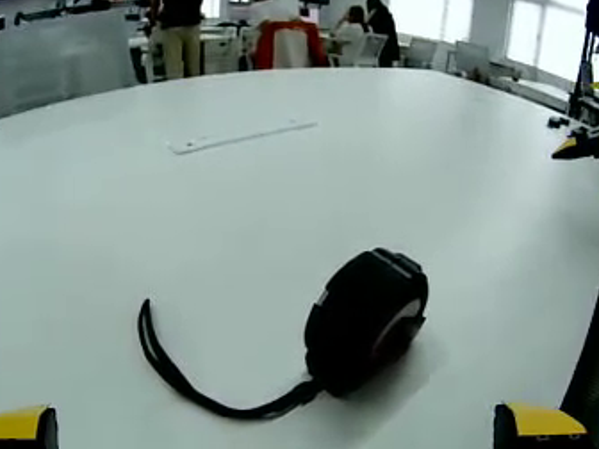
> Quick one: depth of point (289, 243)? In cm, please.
38.3 centimetres
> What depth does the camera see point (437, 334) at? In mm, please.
290 millimetres
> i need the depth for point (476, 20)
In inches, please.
204.7 inches
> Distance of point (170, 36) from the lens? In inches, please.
113.3 inches
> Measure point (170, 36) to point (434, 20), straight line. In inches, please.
195.4 inches
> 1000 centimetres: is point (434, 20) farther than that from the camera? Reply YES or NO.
NO
